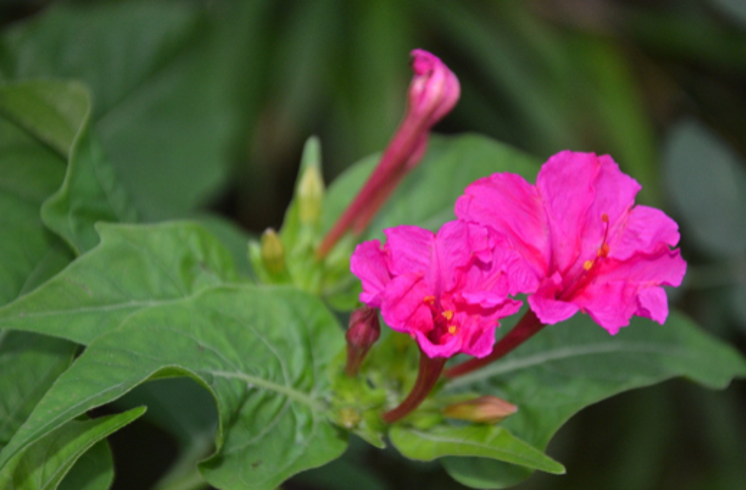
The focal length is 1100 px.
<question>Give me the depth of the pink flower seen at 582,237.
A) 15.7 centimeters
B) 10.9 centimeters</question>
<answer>A</answer>
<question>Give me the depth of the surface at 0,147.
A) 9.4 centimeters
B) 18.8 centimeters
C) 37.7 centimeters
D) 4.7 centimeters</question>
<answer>B</answer>
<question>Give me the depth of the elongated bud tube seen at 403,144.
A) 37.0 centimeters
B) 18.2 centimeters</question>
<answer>B</answer>
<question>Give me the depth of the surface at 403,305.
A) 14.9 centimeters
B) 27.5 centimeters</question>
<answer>A</answer>
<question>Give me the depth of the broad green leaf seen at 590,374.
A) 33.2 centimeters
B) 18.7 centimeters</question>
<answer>B</answer>
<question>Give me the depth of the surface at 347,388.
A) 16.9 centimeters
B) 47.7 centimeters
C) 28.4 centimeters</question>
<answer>A</answer>
